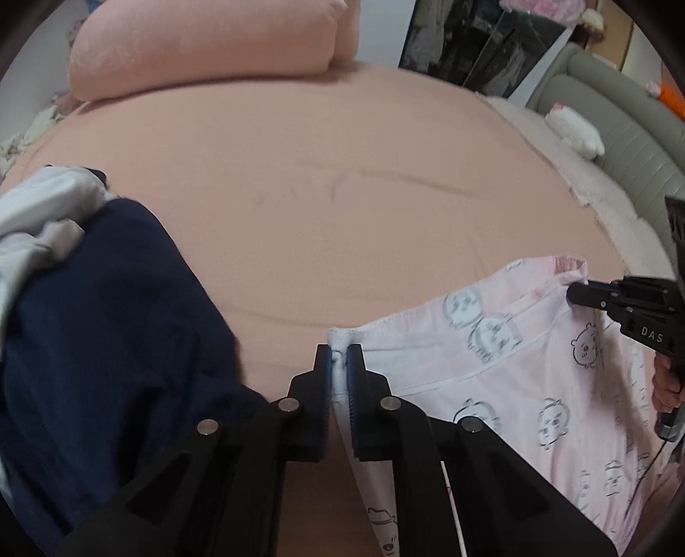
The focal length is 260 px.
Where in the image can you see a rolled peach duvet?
(205, 43)

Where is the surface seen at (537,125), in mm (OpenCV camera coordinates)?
(727, -581, 622)

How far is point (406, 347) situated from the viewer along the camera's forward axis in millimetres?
161

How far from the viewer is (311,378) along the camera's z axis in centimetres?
10.4

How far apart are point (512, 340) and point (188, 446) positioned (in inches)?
8.44

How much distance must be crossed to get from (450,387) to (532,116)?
45.28 inches

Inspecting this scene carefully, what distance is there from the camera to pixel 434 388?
146mm

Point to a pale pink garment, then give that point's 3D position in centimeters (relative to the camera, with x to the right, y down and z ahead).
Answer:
(513, 385), at (12.8, 7.3, 15.2)

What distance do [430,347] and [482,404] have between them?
0.05m

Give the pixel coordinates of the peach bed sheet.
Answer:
[342, 193]

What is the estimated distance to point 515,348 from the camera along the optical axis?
16.8cm

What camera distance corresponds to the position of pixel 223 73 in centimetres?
39.7

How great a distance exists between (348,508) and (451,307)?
0.15m

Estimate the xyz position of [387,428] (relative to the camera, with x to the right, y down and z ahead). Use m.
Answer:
(0.016, 0.047, 0.077)

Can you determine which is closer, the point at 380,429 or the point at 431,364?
the point at 380,429

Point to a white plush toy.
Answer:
(574,128)

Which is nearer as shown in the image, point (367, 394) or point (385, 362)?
point (367, 394)

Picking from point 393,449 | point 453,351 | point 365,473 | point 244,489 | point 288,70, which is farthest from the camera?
point 288,70

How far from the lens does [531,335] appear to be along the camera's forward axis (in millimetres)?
175

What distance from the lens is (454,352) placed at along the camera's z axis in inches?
6.47

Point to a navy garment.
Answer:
[107, 321]

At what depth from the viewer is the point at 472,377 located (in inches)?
6.06
